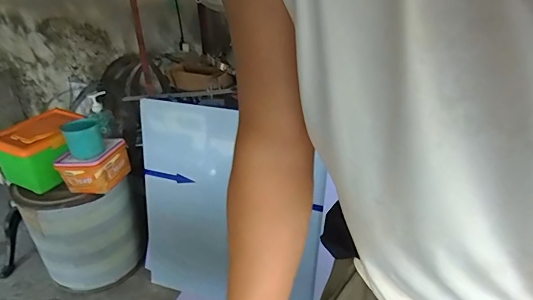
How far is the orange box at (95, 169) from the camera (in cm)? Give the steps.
Edge pixels: (55, 170), (127, 146)
Physical size ≈ 26.9 cm
Size in the image = sqrt((127 - 55)^2 + (170 - 146)^2) = 76 px
Focal length ≈ 390 px
Depth = focal length * physical size / size in the image = 390 * 26.9 / 76 = 138.0 cm
